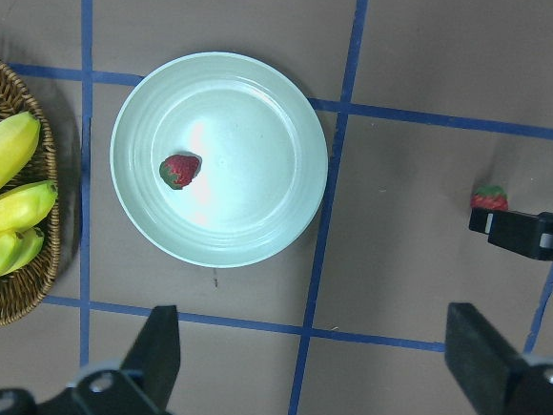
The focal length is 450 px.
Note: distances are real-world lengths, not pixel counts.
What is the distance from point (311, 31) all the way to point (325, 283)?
246 millimetres

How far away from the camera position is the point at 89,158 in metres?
0.432

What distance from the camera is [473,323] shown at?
126 millimetres

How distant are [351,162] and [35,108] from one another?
0.931 ft

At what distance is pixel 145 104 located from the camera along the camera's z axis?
399 millimetres

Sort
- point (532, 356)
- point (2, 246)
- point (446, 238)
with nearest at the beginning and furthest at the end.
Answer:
point (2, 246), point (446, 238), point (532, 356)

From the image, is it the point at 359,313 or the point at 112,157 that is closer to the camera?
the point at 112,157

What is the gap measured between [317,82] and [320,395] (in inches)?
13.33

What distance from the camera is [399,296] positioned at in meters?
0.464

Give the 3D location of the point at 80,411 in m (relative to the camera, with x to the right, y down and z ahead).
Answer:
(-0.040, 0.042, 0.091)

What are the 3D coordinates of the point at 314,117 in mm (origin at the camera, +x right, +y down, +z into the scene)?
(33, -79, 391)

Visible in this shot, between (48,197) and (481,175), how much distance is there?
0.396m

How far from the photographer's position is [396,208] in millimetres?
437

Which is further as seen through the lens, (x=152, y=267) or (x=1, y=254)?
(x=152, y=267)

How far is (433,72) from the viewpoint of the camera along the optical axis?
0.401 meters

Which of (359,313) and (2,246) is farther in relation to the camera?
(359,313)

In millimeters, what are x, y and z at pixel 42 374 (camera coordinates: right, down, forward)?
(-264, 188, 504)

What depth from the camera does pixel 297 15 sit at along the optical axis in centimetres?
39.1

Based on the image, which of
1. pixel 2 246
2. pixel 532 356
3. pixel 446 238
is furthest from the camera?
pixel 532 356

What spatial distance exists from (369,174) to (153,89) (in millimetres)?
214

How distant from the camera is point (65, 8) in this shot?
395mm

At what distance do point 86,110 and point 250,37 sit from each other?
0.551 feet

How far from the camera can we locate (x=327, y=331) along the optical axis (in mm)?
478
